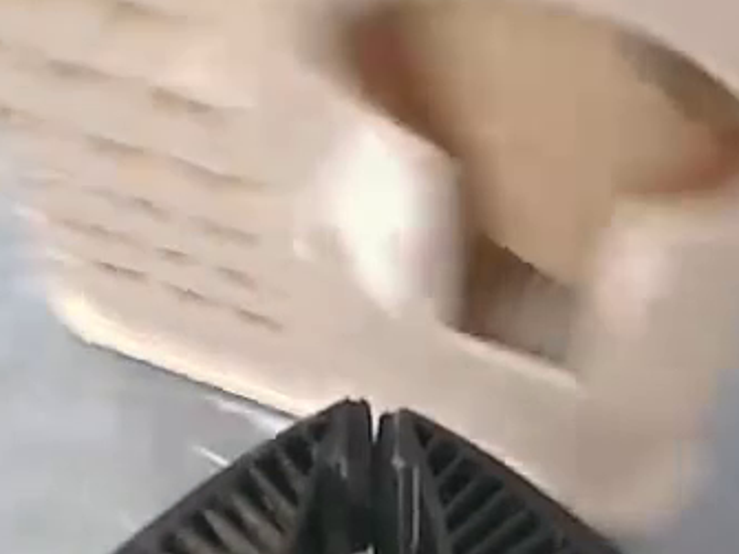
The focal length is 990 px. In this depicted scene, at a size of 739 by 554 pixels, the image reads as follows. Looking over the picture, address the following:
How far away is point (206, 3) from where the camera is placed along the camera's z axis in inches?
4.29

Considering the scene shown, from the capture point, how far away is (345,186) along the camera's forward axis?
0.13m

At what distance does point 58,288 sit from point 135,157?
0.09m

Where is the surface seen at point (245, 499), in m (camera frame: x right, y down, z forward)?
(-0.013, 0.024, 0.108)

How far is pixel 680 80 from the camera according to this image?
9.5 centimetres

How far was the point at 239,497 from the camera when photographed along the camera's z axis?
0.11 m

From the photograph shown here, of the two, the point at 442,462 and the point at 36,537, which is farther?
the point at 36,537

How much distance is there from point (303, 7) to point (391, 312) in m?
0.07

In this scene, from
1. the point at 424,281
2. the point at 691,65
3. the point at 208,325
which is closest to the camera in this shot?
the point at 691,65

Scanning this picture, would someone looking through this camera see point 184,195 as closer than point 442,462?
No

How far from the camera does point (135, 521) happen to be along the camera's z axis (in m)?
0.21

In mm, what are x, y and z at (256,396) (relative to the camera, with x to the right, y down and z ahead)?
(-23, 25, 212)

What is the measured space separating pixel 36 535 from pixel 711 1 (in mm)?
173

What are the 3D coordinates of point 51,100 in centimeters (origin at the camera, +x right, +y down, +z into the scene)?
(-4.4, -2.5, 14.3)

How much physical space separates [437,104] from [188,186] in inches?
1.94

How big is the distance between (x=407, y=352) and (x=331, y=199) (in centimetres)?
4.3

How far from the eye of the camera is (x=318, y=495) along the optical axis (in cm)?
11.3

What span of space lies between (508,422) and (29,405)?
0.10 metres

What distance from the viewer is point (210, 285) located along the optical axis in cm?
17.9

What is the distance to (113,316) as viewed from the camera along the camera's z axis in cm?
21.6

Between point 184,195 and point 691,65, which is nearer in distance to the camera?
point 691,65

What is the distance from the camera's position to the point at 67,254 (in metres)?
0.19

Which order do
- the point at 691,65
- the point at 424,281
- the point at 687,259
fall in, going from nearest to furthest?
the point at 691,65
the point at 687,259
the point at 424,281
